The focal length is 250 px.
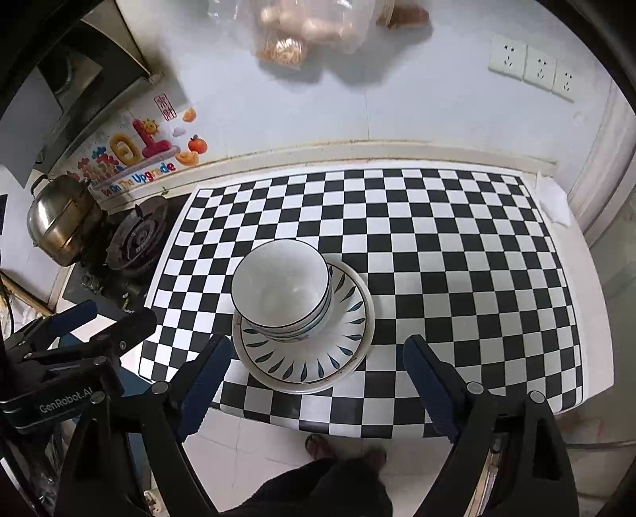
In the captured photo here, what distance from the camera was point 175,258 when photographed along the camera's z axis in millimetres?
491

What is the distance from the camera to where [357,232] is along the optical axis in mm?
428

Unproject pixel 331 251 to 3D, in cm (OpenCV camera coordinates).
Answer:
(2.6, -3.2, 41.9)

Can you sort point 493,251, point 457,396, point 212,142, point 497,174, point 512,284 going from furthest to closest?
point 212,142, point 497,174, point 493,251, point 512,284, point 457,396

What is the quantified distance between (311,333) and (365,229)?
0.750ft

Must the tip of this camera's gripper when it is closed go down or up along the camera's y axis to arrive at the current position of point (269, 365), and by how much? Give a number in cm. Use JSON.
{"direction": "down", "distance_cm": 9.1}

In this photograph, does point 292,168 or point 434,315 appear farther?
point 292,168

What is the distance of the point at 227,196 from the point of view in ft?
1.834

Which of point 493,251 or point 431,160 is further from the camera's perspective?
point 431,160

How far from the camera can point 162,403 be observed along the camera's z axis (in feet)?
0.217

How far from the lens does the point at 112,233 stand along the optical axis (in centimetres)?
64.1

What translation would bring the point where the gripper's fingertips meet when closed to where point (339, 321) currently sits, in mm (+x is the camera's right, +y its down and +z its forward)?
(31, 34, 203)

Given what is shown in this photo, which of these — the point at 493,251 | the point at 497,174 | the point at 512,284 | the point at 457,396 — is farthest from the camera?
the point at 497,174

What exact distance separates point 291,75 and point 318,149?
0.194 meters

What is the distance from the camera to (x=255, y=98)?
1.380 ft

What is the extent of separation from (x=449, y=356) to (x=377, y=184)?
0.357 meters

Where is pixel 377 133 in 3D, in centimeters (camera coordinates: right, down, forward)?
(13.6, -30.4, 47.5)

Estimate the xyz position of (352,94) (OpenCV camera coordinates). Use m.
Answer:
(0.073, -0.352, 0.397)

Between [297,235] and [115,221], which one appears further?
[115,221]

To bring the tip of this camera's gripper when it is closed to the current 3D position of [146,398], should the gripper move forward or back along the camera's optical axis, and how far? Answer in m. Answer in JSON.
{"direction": "back", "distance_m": 0.063}

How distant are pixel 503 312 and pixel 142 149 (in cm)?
95.0

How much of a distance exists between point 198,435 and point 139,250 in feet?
3.407

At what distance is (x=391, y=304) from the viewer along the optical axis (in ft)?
1.154

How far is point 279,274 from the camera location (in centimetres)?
30.8

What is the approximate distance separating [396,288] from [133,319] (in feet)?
1.111

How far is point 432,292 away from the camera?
0.345m

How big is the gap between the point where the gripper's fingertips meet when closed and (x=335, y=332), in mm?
203
